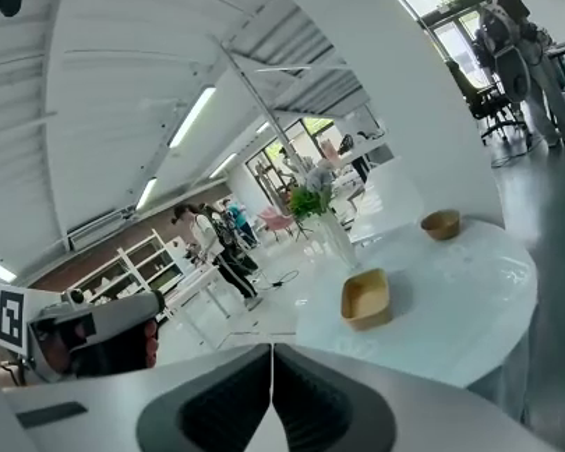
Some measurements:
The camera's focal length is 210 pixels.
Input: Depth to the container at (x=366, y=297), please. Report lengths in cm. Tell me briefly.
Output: From the lens, the container at (x=366, y=297) is about 50.9 cm away.
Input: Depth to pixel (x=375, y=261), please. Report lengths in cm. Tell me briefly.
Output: From the lens, pixel (x=375, y=261) is about 63.4 cm away.
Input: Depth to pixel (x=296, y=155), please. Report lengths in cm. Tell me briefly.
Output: From the lens, pixel (x=296, y=155) is about 100.8 cm away.
